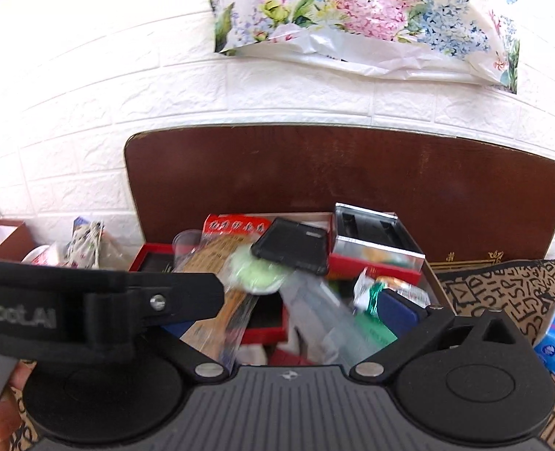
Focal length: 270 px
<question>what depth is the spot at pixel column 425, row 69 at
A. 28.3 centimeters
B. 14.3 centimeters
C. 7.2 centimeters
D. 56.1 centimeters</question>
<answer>A</answer>
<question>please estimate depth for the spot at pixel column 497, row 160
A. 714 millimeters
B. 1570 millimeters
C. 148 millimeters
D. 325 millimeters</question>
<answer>D</answer>
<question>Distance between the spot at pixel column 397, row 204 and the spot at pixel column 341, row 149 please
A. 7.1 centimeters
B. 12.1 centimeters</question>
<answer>B</answer>
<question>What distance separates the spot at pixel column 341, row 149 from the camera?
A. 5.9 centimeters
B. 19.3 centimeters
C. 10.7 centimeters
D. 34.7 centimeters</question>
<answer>D</answer>
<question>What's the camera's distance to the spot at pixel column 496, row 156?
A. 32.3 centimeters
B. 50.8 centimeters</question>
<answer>A</answer>
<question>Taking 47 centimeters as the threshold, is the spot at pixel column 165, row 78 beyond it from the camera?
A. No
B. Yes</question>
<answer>A</answer>
